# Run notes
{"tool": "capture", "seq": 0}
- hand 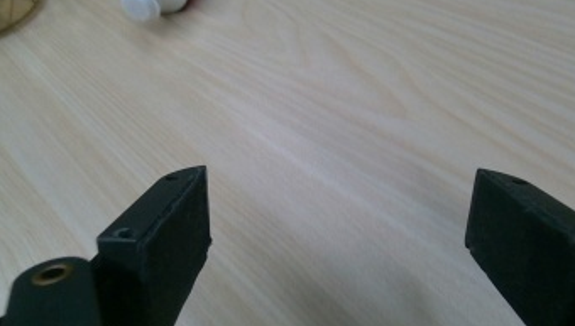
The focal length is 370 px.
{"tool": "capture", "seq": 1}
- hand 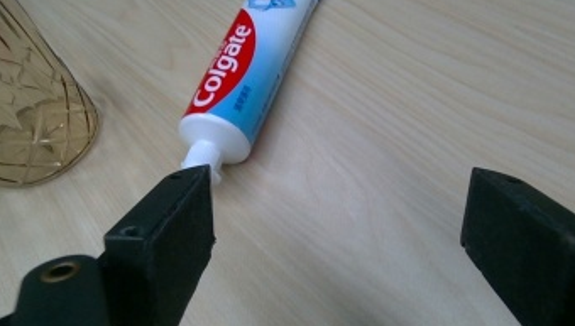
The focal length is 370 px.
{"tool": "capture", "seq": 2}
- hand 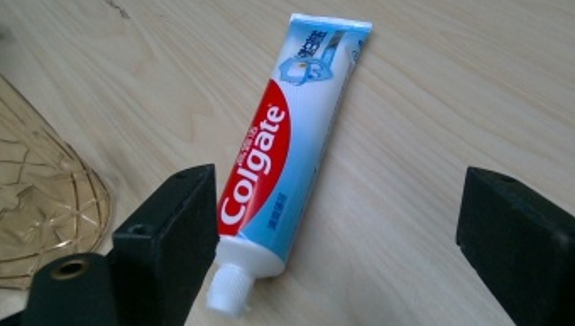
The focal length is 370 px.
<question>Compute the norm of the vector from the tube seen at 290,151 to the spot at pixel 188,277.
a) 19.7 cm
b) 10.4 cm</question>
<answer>b</answer>
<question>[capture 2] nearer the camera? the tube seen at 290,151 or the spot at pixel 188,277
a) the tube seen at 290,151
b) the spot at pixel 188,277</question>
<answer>b</answer>
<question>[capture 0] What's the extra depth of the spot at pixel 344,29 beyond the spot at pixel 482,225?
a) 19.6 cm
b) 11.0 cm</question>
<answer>b</answer>
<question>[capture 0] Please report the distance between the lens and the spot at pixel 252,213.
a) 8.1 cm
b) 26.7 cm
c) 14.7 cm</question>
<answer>c</answer>
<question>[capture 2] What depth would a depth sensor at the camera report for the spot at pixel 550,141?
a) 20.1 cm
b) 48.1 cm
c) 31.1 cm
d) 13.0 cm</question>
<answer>a</answer>
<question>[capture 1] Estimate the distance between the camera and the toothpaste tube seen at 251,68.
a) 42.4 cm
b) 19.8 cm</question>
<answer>b</answer>
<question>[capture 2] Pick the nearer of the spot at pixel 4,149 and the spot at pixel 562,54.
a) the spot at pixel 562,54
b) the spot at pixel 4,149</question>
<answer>b</answer>
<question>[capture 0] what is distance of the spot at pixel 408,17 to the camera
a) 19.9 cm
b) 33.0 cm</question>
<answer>a</answer>
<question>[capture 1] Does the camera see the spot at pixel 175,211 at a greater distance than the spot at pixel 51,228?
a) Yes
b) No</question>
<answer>b</answer>
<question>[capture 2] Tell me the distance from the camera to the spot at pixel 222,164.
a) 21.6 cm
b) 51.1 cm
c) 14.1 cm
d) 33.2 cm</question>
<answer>a</answer>
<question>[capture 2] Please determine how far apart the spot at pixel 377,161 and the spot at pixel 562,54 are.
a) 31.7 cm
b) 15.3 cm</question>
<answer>b</answer>
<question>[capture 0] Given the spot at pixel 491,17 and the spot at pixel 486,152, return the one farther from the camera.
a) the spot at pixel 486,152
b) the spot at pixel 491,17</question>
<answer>b</answer>
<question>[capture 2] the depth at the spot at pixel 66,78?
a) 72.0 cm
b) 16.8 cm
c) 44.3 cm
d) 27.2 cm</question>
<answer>d</answer>
